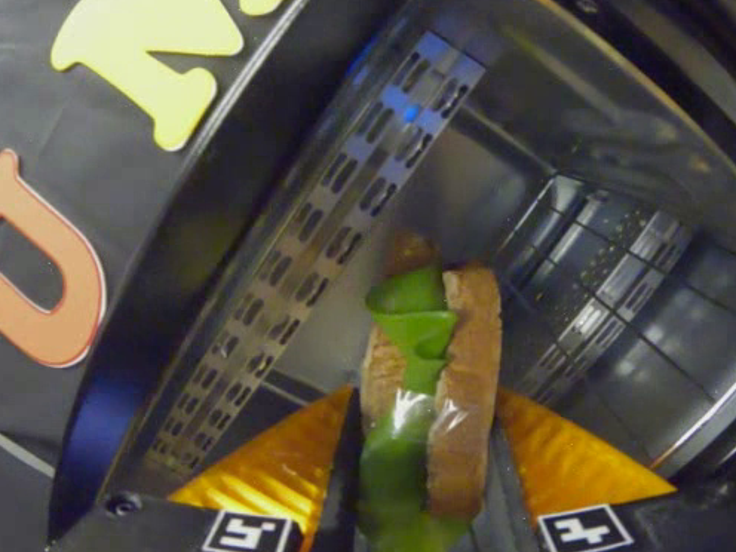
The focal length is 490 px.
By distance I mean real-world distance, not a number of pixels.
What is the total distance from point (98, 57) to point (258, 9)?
0.769ft

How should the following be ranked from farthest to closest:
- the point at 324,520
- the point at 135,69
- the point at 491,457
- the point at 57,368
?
the point at 57,368
the point at 135,69
the point at 491,457
the point at 324,520

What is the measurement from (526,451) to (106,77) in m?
0.646

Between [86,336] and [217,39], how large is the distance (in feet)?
1.705

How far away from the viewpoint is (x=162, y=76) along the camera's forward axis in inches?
20.01

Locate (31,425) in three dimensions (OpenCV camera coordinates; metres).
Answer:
(-0.654, 0.365, 0.724)

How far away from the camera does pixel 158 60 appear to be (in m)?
0.501

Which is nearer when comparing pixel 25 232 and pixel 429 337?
pixel 429 337

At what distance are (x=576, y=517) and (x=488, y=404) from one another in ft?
0.151

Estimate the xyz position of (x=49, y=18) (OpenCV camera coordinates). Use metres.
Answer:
(-0.472, -0.386, 0.476)

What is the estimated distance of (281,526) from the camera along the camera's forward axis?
71 millimetres

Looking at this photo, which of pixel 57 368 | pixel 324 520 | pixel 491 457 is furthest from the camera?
pixel 57 368

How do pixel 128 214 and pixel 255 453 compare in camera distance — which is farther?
pixel 128 214

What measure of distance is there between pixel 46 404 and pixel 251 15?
2.633 ft

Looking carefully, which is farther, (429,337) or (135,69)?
(135,69)

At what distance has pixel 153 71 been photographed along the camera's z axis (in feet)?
1.660

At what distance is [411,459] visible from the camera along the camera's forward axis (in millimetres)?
114

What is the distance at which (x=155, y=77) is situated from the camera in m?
0.509

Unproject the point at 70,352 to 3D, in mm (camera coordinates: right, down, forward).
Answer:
(-474, 159, 655)

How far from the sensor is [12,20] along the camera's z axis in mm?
469

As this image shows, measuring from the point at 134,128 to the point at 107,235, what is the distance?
0.542 feet

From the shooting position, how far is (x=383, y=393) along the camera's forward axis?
0.403 feet

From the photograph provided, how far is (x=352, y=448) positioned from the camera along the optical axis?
0.378ft
